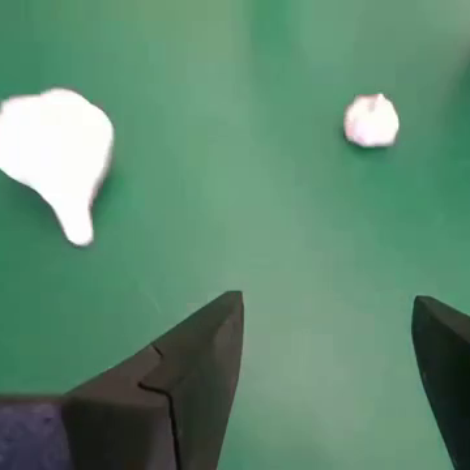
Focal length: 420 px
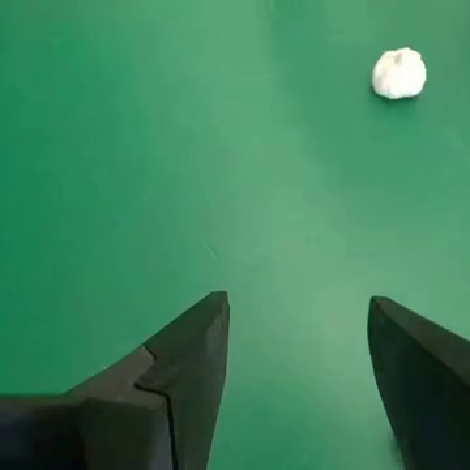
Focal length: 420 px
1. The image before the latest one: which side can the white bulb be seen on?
left
